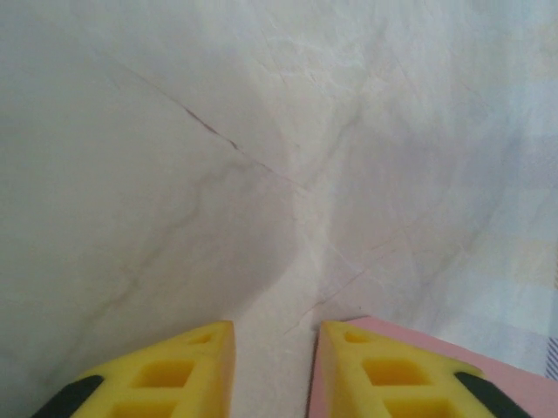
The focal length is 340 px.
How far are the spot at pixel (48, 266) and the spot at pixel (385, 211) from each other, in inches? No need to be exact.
5 inches.
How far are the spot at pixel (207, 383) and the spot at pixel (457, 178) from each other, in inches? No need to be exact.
8 inches.
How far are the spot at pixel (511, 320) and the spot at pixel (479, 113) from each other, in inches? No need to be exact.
9 inches.
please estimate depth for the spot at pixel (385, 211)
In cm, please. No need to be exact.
15 centimeters.
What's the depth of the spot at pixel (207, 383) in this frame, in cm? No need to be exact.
6 centimeters.
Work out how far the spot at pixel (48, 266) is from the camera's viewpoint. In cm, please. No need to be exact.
7 centimeters.
